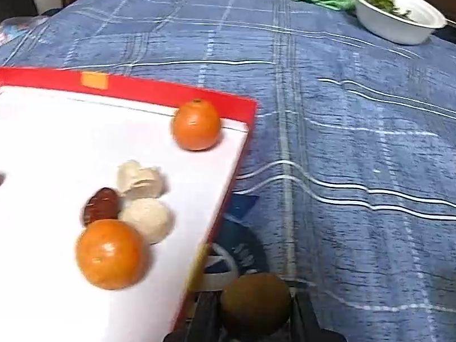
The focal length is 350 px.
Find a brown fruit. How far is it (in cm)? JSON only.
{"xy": [254, 302], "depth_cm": 11.3}
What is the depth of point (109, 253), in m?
0.14
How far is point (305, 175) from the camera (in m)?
0.21
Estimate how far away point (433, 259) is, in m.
0.19
